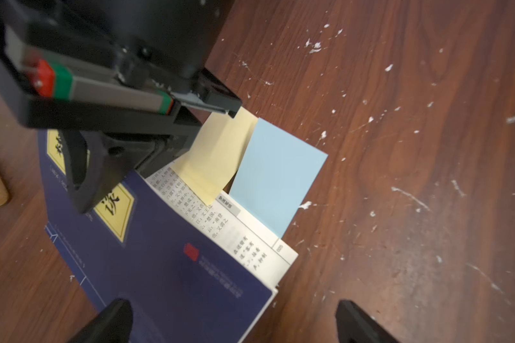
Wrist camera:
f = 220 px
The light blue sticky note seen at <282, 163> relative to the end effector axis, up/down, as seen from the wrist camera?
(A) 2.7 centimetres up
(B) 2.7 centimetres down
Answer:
A
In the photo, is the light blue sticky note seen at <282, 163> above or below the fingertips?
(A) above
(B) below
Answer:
A
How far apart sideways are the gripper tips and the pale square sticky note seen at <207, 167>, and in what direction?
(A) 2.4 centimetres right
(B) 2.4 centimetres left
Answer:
B
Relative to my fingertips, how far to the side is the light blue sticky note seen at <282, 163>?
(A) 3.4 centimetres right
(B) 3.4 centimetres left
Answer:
A
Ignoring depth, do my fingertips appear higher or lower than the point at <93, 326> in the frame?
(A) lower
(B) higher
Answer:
B
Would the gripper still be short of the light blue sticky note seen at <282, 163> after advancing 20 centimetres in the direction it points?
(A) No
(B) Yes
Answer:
A
